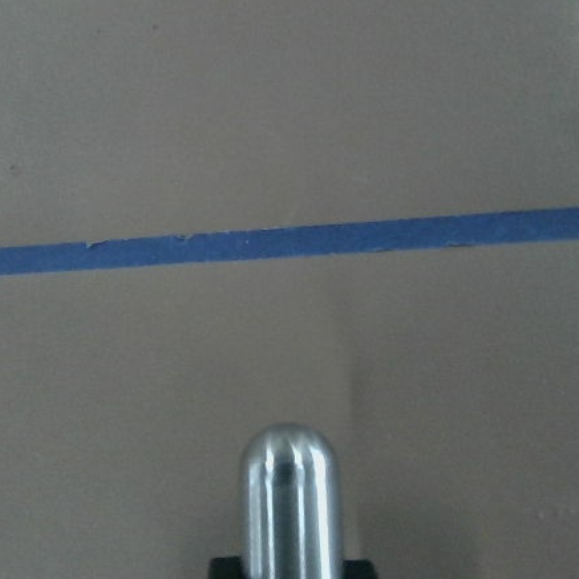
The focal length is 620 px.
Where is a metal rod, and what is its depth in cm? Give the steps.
Pixel: (292, 496)
Endpoints: (243, 501), (339, 501)
Apparent size = 339 - 243 = 96 px
Physical size ≈ 2.4 cm
Distance = focal length × physical size / apparent size = 620 × 2.4 / 96 = 15.5 cm
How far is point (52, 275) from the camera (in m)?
0.211
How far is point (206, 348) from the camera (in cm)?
19.8
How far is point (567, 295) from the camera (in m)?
0.182
